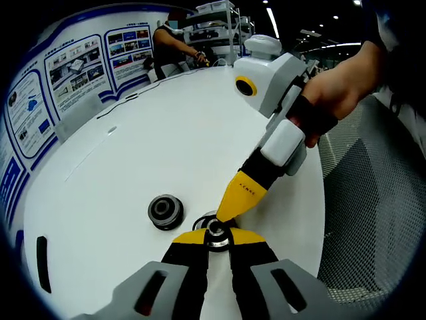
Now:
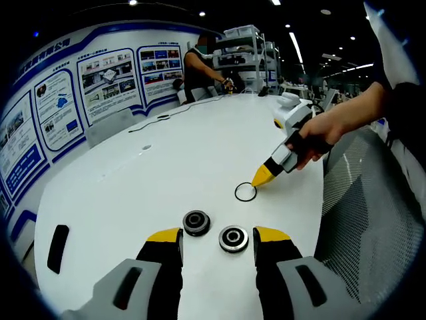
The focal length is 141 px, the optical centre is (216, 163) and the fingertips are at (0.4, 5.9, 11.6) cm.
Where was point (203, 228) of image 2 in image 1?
[174, 219]
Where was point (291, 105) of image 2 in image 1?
[271, 52]
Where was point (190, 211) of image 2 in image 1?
[156, 197]
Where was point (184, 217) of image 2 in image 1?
[150, 205]
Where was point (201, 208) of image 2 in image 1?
[171, 192]
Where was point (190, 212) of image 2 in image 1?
[157, 197]
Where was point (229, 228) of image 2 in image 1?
[208, 217]
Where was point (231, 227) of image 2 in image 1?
[210, 214]
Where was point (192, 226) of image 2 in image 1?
[159, 217]
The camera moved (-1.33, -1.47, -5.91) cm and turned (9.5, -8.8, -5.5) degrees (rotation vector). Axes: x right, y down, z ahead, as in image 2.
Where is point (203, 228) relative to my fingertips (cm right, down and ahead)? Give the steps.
Match in image 1: (174, 219)
Lens distortion: too large to triangulate
Depth ≈ 20.2 cm
Right of the camera ≈ -2.0 cm
Down from the camera ≈ 10.0 cm
From the fingertips = (right, down, depth) − fingertips = (-2.0, 10.0, 20.2) − (0.4, 5.9, 11.6) = (-2.4, 4.1, 8.6) cm
Between the fingers? no
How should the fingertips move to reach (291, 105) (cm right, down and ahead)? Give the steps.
Match in image 1: (271, 52)
Lens distortion: too large to triangulate
Depth ≈ 22.4 cm
Right of the camera ≈ 14.2 cm
Down from the camera ≈ -11.0 cm
From the fingertips = (right, down, depth) − fingertips = (14.2, -11.0, 22.4) − (0.4, 5.9, 11.6) = (13.8, -16.9, 10.8) cm
Between the fingers? no
